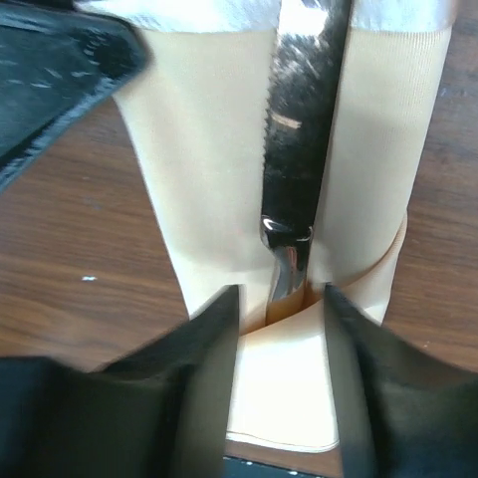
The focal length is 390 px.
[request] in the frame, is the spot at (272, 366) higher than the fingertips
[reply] no
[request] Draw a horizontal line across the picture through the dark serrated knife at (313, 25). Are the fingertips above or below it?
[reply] below
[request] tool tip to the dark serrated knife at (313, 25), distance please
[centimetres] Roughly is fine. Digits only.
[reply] 9
